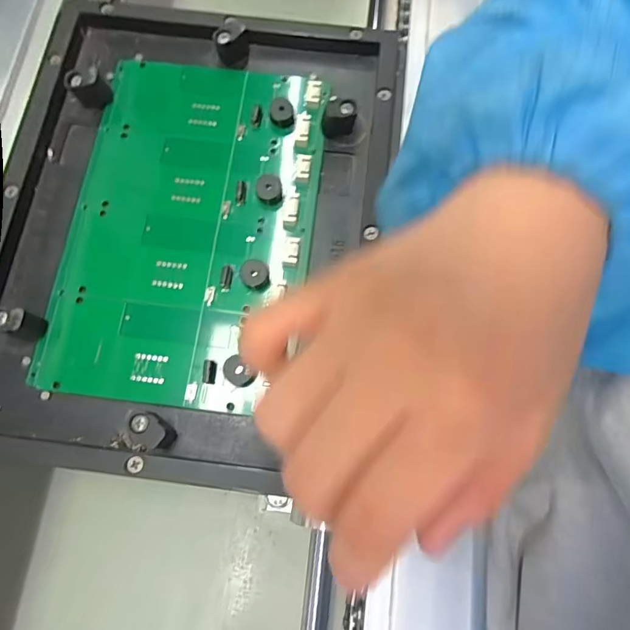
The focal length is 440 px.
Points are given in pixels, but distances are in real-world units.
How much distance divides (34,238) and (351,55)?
19.8 centimetres

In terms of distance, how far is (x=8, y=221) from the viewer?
0.717 feet

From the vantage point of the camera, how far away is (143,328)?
8.32 inches

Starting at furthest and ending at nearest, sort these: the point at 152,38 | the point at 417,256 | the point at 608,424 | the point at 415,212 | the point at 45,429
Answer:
the point at 152,38, the point at 608,424, the point at 45,429, the point at 415,212, the point at 417,256

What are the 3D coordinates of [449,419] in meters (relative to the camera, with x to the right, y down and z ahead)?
(0.032, 0.025, 0.107)

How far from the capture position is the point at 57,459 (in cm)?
18.7

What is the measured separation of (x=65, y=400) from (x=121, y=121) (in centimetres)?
14.8

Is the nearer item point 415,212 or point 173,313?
point 415,212

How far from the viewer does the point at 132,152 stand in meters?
0.235

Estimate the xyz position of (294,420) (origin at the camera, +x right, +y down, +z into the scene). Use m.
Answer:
(-0.006, 0.030, 0.128)

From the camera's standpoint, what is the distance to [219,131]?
0.780 feet

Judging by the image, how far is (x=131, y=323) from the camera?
0.212 meters

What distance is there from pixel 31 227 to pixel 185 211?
0.078m

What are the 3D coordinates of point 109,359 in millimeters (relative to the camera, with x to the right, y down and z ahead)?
(-96, 21, 207)

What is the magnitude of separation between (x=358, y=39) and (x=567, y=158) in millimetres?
156

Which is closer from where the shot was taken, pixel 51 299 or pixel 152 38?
pixel 51 299

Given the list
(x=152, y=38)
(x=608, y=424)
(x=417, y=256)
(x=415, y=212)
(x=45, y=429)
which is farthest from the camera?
(x=152, y=38)

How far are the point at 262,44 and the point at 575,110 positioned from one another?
185 mm

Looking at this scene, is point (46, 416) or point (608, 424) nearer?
point (46, 416)

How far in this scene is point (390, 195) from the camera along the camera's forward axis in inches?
6.95

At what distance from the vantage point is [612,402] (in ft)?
0.728

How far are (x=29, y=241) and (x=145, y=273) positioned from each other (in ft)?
0.207

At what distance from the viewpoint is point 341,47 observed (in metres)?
0.249
